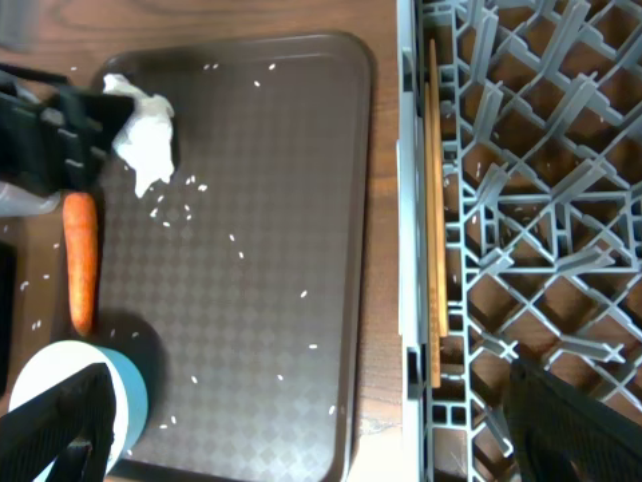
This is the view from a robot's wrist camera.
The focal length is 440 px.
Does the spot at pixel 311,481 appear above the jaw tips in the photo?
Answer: No
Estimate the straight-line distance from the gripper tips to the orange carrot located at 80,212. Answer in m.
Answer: 0.394
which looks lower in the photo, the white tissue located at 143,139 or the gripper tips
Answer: The gripper tips
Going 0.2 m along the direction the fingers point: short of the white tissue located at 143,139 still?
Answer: Yes
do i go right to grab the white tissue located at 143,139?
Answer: No
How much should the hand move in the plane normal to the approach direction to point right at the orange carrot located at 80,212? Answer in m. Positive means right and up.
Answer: -0.225, -0.077
